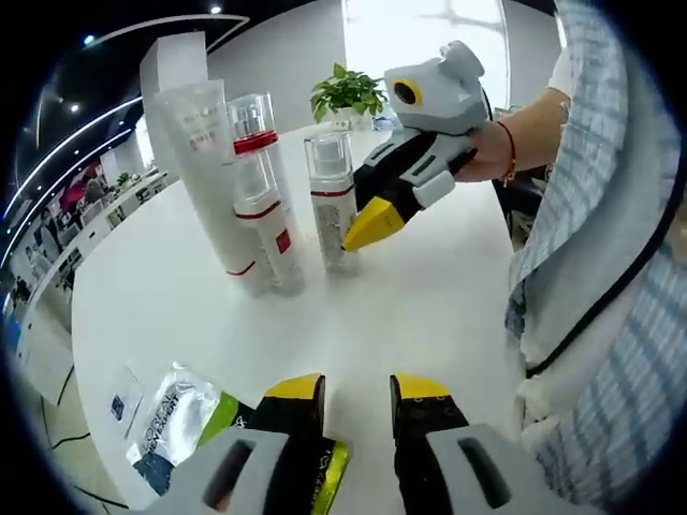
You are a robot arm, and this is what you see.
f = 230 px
Which one is more in the foreground, the point at <248, 266> or the point at <423, 371>? Tell me briefly.
The closer one is the point at <423, 371>.
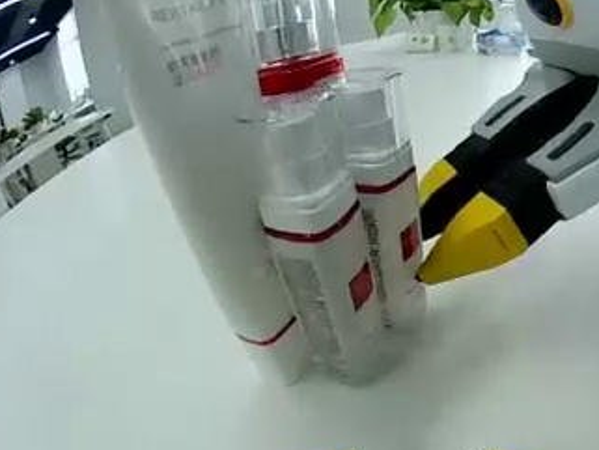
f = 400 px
Which one is more in the foreground, the point at <321, 112> or the point at <504, 335>? Tell me briefly.
The closer one is the point at <321, 112>.
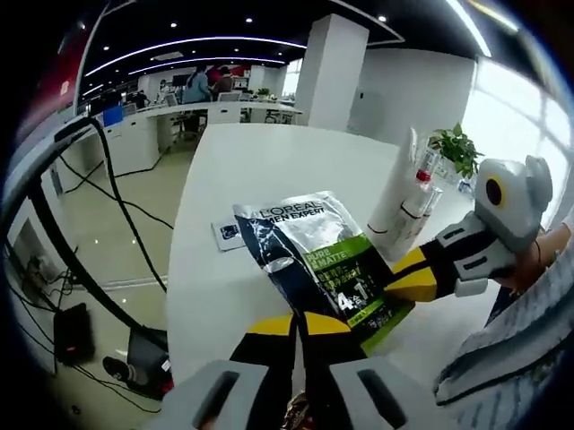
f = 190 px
Which one is more in the foreground, the point at <234, 329> or the point at <328, 83>? Tell me briefly.
The closer one is the point at <234, 329>.
